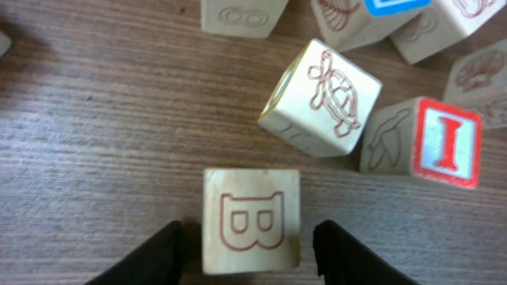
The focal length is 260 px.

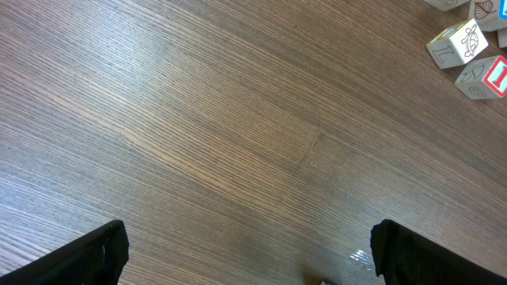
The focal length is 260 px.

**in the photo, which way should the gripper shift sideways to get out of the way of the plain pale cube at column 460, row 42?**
left

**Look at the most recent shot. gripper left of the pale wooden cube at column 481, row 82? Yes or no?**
yes

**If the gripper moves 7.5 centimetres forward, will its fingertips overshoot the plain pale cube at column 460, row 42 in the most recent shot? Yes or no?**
no

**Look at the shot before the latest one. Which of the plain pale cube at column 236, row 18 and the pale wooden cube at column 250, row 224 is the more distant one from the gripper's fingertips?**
the plain pale cube

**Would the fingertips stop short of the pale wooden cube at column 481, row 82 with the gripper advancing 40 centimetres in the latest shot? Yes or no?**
no

